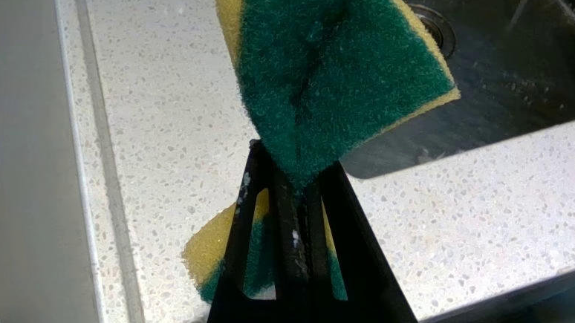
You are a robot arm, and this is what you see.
How far off is the point at 384,194 from whoever took this picture, in centimetres?
Answer:
34.7 centimetres
camera to the point at 497,122 distance pls
Report lengths in centimetres.
Answer:
65.7 centimetres
What's the range from the camera to the point at 416,190, in centimetres?
Answer:
34.9 centimetres
Depth check: is the point at 93,284 in front of the point at 148,68 from the camera's point of view?
Answer:
Yes
What depth would a depth sensor at the camera report for the point at 40,105, in centimetres?
Answer:
25.2 centimetres
